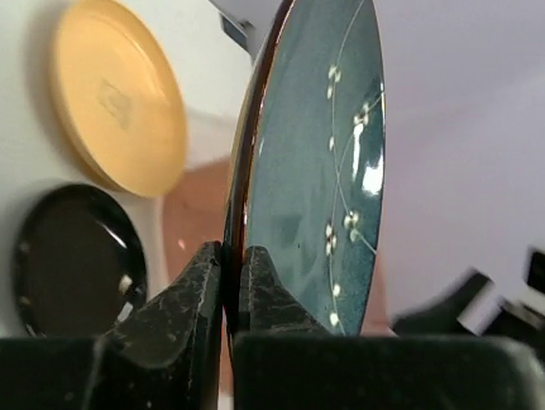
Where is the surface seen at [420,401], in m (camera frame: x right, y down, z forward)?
(0.009, 0.013, 0.032)

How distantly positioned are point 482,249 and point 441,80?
293mm

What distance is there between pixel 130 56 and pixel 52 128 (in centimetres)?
15.3

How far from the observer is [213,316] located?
100mm

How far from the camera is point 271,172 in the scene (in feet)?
0.599

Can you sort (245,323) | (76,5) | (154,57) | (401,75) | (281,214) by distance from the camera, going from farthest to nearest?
(401,75) > (154,57) > (76,5) > (281,214) > (245,323)

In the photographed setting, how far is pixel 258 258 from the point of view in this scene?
0.126 m

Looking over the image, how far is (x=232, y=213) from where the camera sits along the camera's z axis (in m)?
0.133

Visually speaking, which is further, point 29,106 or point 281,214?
point 29,106

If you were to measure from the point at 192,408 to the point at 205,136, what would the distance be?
2.023 feet

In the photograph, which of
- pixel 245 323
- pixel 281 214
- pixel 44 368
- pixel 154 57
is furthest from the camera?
pixel 154 57

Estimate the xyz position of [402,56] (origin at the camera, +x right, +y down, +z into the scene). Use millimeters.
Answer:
(230, -262, 880)

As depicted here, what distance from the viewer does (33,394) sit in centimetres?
3.2

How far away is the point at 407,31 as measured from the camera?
0.879 m

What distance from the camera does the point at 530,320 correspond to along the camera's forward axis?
1.444 feet

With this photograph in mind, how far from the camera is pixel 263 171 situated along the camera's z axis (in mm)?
178

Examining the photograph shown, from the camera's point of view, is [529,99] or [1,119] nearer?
[1,119]

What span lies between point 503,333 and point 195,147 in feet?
1.332

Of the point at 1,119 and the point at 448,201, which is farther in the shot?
the point at 448,201

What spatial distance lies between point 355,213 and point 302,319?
0.168 metres

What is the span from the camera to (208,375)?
0.092 m

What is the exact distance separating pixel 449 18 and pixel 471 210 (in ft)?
1.087

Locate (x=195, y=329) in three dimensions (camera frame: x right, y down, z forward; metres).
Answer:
(-0.013, 0.021, 0.084)
